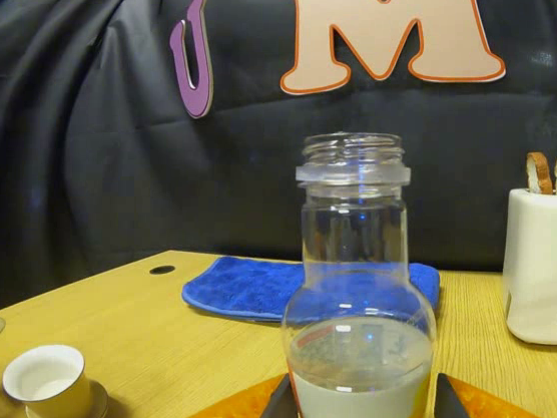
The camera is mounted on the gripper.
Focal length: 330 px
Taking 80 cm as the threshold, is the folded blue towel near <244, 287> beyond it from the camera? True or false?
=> false
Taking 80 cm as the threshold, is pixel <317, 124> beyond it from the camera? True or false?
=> false
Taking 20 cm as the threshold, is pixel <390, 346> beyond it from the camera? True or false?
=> false
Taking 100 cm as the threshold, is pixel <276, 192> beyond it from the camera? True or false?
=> false
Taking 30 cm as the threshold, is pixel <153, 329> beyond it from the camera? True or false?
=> true
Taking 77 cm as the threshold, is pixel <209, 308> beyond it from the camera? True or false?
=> false
